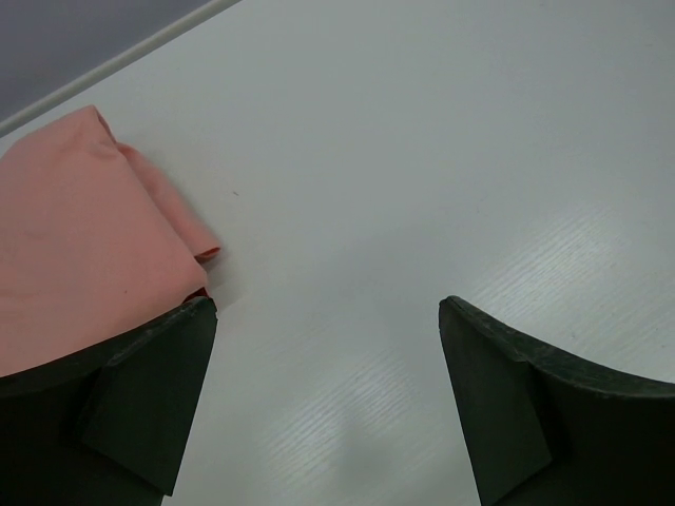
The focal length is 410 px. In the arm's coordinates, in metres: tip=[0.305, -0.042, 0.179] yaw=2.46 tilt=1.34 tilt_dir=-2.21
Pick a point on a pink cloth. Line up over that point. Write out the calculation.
Pink cloth: pixel (101, 239)
Spot straight below the gripper: (376, 379)
Gap right in the picture: about -0.193 m
Gap up in the picture: about 0.095 m
Picture right, in the arm's axes = (cos(yaw), sin(yaw)) = (cos(2.46), sin(2.46)) = (-0.777, 0.630)
Picture up, in the arm's axes = (-sin(yaw), cos(yaw)) = (-0.630, -0.777)
Move = gap right * picture right + gap up * picture up = -0.193 * (-0.777, 0.630) + 0.095 * (-0.630, -0.777) = (0.090, -0.195) m
New position = tip + move = (0.305, -0.042) + (0.090, -0.195) = (0.395, -0.237) m
Distance to move = sqrt(0.090^2 + (-0.195)^2) = 0.215 m
Lined up to begin with (within 0.02 m)? 0.215 >= 0.02, so no
